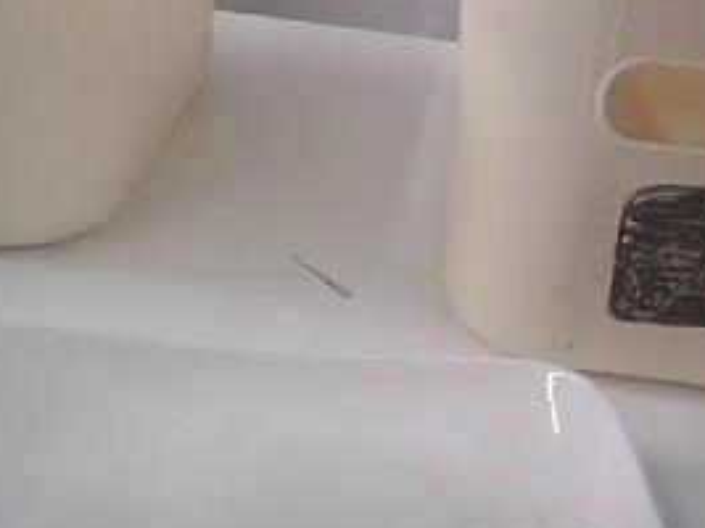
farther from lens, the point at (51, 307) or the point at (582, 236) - the point at (51, 307)
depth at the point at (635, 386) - 0.366 metres
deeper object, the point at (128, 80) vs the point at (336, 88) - the point at (336, 88)
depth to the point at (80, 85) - 0.382 metres
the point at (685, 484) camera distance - 0.332 metres
